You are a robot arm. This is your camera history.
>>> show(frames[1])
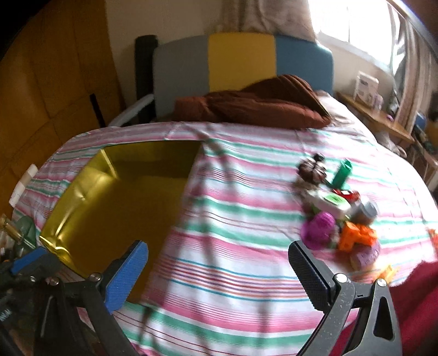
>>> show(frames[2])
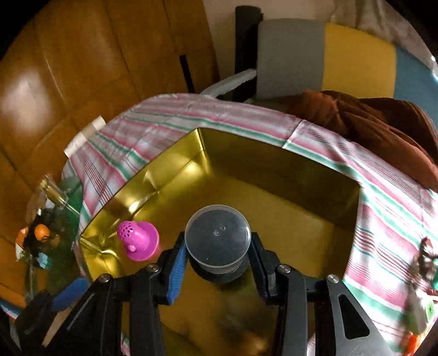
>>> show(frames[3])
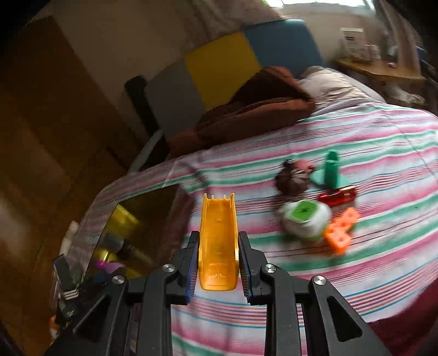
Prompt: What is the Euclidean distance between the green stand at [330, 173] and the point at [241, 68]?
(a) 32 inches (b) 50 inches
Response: a

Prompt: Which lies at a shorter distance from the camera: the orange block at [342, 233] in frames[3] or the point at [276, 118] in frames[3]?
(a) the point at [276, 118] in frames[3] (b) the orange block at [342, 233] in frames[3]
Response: b

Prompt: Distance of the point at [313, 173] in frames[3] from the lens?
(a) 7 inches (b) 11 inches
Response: b

